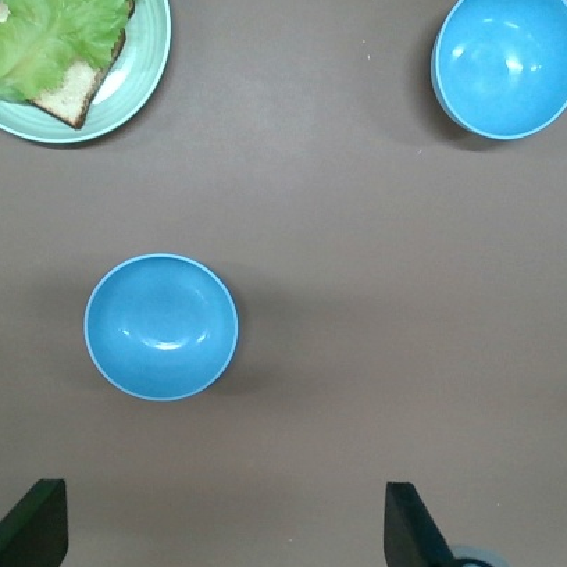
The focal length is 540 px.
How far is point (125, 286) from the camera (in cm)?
49.4
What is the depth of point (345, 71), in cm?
50.3
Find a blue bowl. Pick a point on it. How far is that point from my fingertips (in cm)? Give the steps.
Where the fingertips would meet: at (229, 493), depth ≈ 16.4 cm
Blue bowl: at (161, 314), depth ≈ 52.2 cm
Forward = object depth − fingertip depth = 52.2 − 16.4 = 35.8 cm
Right of the fingertips ≈ -8.7 cm
Down from the fingertips ≈ -3.8 cm
Distance = √(forward² + right² + down²) = √(35.8² + (-8.7)² + (-3.8)²) = 37.0 cm
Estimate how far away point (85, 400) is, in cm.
54.0
